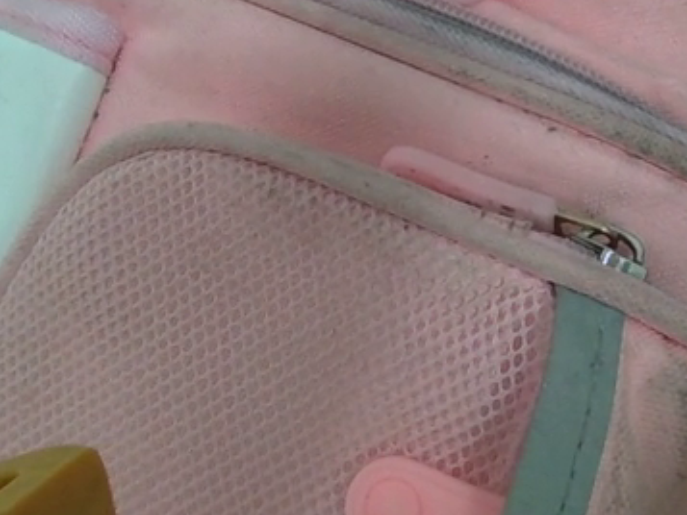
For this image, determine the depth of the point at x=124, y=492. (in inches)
about 5 inches
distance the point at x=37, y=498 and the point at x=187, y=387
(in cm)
about 4 centimetres
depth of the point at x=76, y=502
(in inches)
about 4 inches
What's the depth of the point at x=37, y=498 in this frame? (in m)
about 0.09 metres
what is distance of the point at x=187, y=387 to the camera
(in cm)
about 13 centimetres
